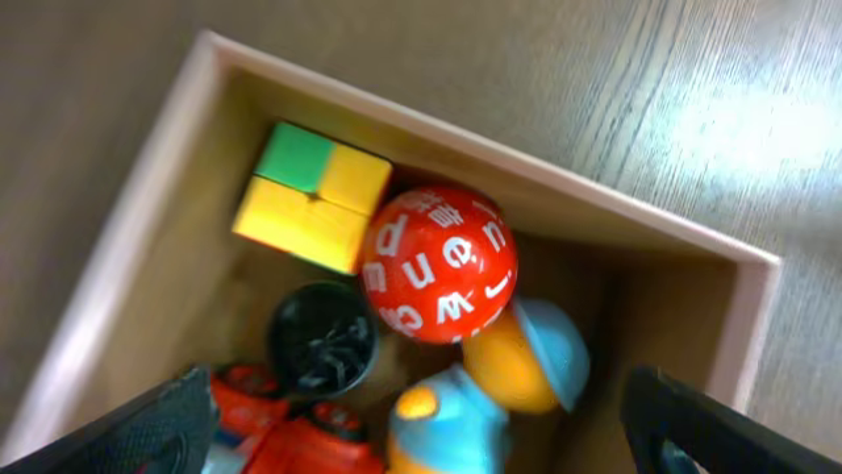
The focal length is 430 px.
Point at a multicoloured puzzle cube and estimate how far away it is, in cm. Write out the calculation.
Location: (317, 184)
Edge pixels: (254, 175), (369, 218)
Span in pixels = sqrt((369 - 254)**2 + (218 - 175)**2) = 123 px
Physical span ~ 5.1 cm
Depth = focal length * physical span / span in pixels = 430 * 5.1 / 123 = 17.8 cm
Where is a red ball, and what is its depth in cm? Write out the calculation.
Location: (440, 256)
Edge pixels: (439, 187), (439, 342)
Span in pixels = 342 - 187 = 155 px
Physical span ~ 6.2 cm
Depth = focal length * physical span / span in pixels = 430 * 6.2 / 155 = 17.2 cm
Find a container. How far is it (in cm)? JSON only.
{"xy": [662, 285], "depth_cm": 17.4}
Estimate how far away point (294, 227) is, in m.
0.177
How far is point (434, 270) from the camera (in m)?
0.158
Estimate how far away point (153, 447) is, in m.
0.074
